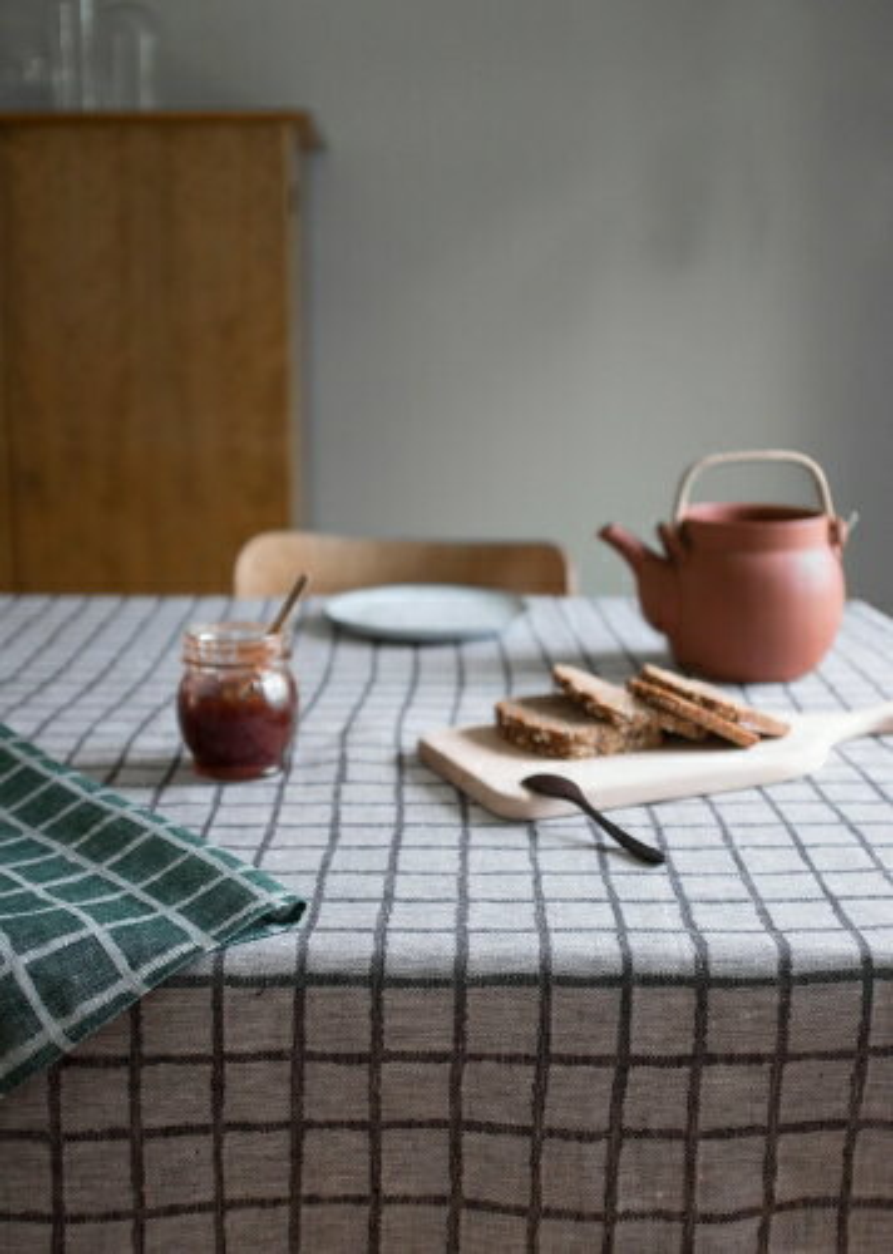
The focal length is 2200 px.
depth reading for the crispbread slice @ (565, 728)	150 centimetres.
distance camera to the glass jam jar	148 centimetres.
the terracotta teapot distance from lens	174 centimetres.
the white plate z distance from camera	205 centimetres.
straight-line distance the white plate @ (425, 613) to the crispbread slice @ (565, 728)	56 centimetres.
